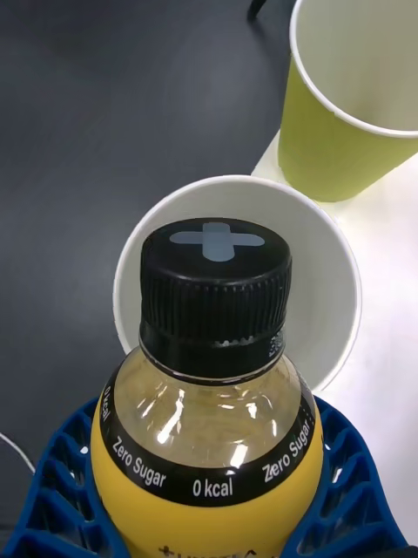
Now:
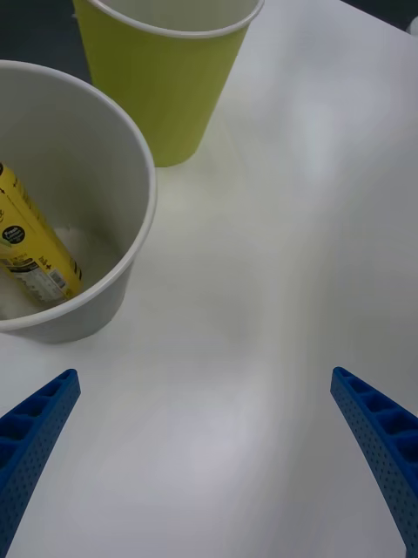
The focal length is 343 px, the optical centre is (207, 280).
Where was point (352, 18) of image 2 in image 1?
out of view
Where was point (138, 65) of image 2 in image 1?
[345, 146]
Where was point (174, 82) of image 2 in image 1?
[378, 159]
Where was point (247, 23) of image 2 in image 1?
out of view
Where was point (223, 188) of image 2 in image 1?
[389, 230]
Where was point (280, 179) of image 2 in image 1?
out of view
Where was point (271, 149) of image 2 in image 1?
out of view
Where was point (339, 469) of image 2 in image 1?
out of view
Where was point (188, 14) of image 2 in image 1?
[400, 55]
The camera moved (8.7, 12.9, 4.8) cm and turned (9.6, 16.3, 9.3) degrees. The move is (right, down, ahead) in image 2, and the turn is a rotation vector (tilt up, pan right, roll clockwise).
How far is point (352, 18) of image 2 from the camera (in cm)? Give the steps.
Match in image 1: out of view, so can't triangulate
Estimated depth ~ 76.2 cm
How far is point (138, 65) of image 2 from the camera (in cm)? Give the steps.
Match in image 1: (345, 146)
Lens distortion: small
Corrected for the turn = (345, 146) rotated by (-9.6, -16.3, -9.3) degrees = (221, 204)
Parallax in y = 204 - 65 = 139 px
Pixels from centre = 204 - 280 = -76 px
Depth = (focal length * move down - pixels from centre * move ahead) / parallax = (343 * 12.9 - (-76) * 4.8) / 139 = (4424.7 - (-364.8)) / 139 = 4789.5 / 139 = 34.5 cm
